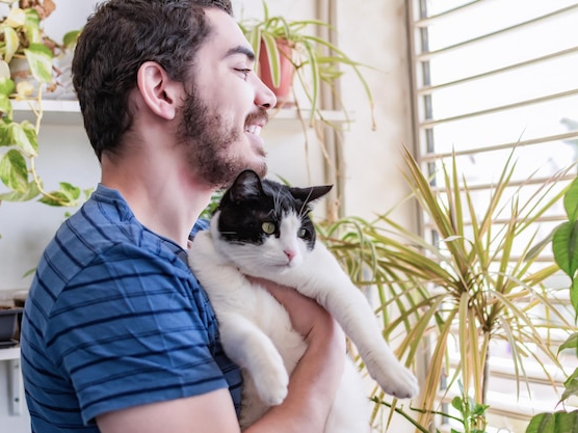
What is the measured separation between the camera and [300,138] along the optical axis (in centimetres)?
241

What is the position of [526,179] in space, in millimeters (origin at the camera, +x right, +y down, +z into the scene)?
(617, -97, 1922)

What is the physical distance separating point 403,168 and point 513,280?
0.92 metres

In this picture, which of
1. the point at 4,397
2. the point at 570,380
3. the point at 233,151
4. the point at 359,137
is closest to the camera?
the point at 570,380

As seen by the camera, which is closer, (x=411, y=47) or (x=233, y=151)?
(x=233, y=151)

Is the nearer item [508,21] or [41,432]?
[41,432]

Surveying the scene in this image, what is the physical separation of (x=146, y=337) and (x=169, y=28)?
54 cm

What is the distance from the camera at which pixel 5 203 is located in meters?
1.97

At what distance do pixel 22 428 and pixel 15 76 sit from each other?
92cm

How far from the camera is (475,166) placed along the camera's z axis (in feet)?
7.42

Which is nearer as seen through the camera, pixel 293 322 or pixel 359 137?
pixel 293 322

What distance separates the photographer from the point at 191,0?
125 cm

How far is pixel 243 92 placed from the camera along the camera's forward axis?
1.22 m

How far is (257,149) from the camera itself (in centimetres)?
127

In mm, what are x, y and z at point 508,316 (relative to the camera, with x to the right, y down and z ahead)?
(554, 251, 1862)

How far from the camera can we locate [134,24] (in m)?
1.19

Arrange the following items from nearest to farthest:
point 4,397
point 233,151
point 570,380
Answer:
point 570,380 → point 233,151 → point 4,397

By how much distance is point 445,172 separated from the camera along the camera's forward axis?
1.79 metres

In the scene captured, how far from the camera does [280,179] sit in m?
2.29

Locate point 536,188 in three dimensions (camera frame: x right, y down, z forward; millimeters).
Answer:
(702, -79, 2095)

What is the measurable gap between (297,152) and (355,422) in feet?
4.47

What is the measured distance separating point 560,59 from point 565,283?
615 mm

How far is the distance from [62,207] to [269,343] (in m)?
1.16
